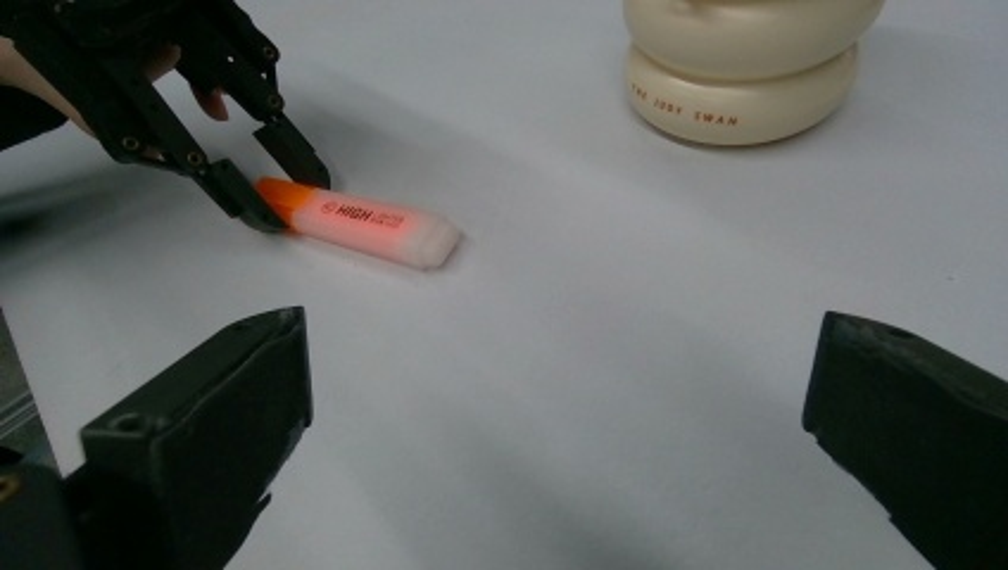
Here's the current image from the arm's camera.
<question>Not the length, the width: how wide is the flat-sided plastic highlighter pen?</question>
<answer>2.4 centimetres.</answer>
